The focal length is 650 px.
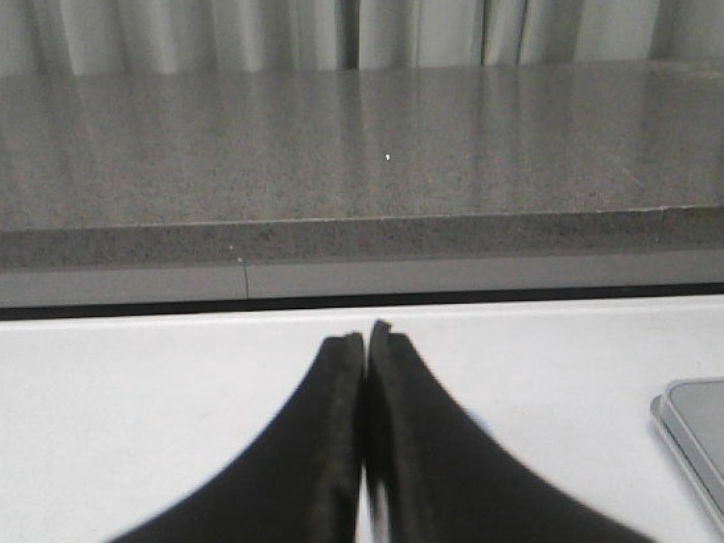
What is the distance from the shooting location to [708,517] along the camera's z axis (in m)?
0.406

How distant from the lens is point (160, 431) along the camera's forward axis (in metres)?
0.488

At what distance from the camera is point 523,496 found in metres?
0.070

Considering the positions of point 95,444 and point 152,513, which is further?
point 95,444

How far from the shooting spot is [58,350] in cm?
57.4

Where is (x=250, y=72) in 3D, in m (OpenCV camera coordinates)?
(-0.196, -0.350, 1.120)

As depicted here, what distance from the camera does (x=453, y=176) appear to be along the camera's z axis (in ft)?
2.115

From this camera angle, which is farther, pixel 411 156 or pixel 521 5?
pixel 521 5

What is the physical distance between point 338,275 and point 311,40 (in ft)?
2.120

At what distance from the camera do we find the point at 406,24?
110.6 centimetres

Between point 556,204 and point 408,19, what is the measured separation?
65.0cm

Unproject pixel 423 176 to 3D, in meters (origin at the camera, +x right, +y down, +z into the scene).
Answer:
(0.062, -0.096, 0.647)

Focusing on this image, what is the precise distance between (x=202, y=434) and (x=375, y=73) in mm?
759

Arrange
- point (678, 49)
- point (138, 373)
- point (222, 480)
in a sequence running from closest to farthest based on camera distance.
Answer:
point (222, 480)
point (138, 373)
point (678, 49)

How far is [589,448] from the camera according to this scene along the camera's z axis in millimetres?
459

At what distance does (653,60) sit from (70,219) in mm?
969

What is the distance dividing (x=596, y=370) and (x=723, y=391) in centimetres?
9.7

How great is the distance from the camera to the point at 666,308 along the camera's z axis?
60.2 cm

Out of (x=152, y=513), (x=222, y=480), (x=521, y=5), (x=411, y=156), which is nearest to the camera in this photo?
(x=222, y=480)

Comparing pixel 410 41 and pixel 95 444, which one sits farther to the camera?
pixel 410 41

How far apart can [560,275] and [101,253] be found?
421 mm

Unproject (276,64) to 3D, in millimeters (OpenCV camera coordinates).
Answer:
(-151, -368, 1129)

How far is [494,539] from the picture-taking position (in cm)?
6.2
